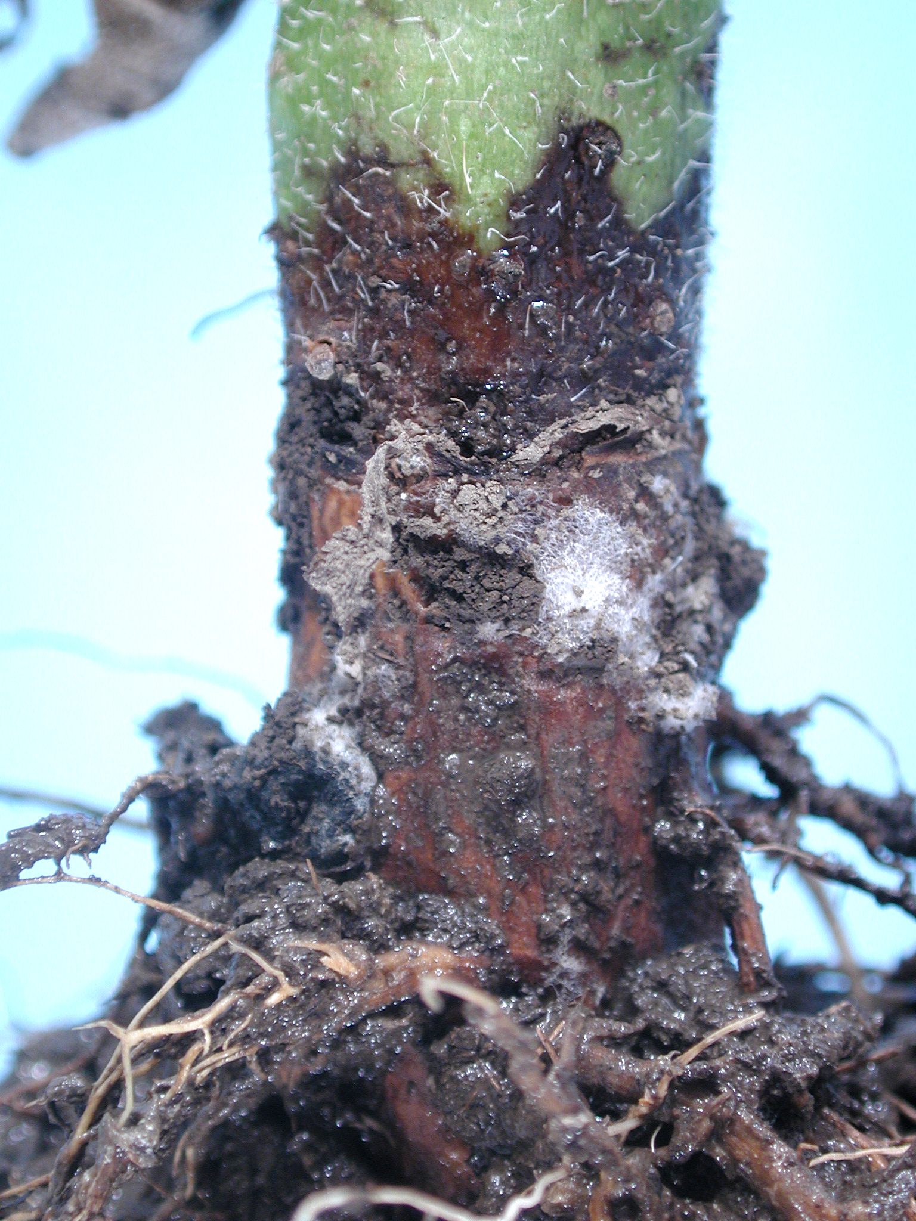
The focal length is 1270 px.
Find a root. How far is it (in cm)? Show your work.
Location: (123, 894)
Opposite edges: (14, 882), (221, 926)
Size in the image = √((221 - 14)² + (926 - 882)²) = 212 px
Actual size ≈ 1.2 cm
Depth = focal length · actual size / size in the image = 1270 · 1.2 / 212 = 7.2 cm
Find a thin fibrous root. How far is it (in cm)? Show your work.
Location: (136, 1028)
Opposite edges: (58, 1162), (256, 950)
Size in the image = √((256 - 58)² + (1162 - 950)²) = 290 px
Actual size ≈ 1.6 cm
Depth = focal length · actual size / size in the image = 1270 · 1.6 / 290 = 7.0 cm
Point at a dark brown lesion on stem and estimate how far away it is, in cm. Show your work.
Location: (458, 508)
Opposite edges: (446, 191), (544, 972)
Size in the image = √((544 - 446)² + (972 - 191)²) = 787 px
Actual size ≈ 4.5 cm
Depth = focal length · actual size / size in the image = 1270 · 4.5 / 787 = 7.3 cm
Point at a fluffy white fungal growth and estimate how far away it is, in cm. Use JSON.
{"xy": [594, 586], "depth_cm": 7.1}
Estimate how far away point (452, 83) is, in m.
0.07
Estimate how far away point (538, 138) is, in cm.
6.8
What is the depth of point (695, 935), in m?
0.08
